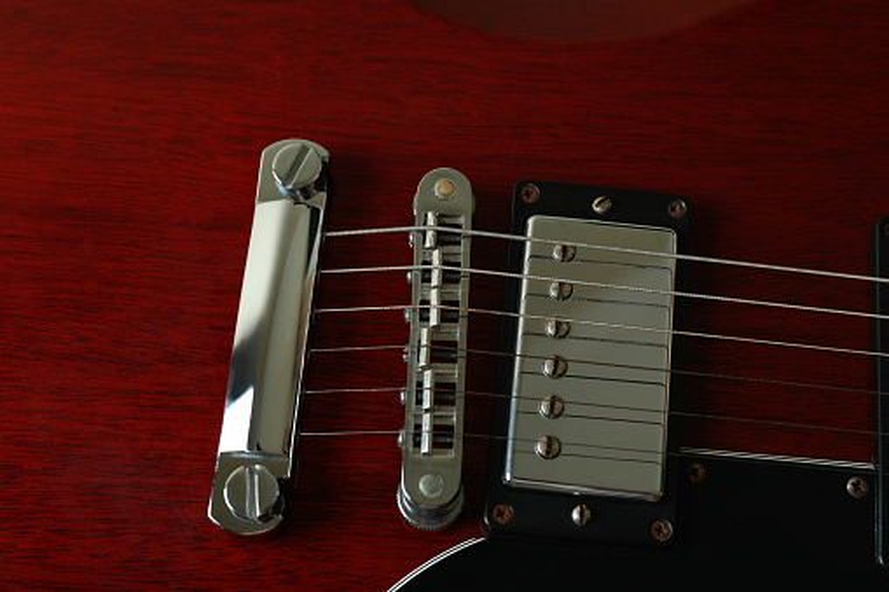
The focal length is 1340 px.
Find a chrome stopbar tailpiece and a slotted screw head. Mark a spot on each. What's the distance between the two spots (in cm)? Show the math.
Chrome stopbar tailpiece: pixel (271, 339), depth ≈ 33.8 cm
Slotted screw head: pixel (252, 493), depth ≈ 32.8 cm
Offset across the image ≈ 3.7 cm
Depth offset = 33.8 − 32.8 = 1.0 cm
Distance = √(offset across the image² + depth offset²) = √(3.7² + 1.0²) = 3.8 cm
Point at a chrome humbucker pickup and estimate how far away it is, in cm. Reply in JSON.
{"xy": [587, 367], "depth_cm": 34.1}
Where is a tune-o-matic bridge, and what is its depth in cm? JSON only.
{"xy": [437, 351], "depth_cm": 34.1}
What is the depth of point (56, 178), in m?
0.36
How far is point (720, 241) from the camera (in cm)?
36.5
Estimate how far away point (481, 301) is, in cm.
35.3
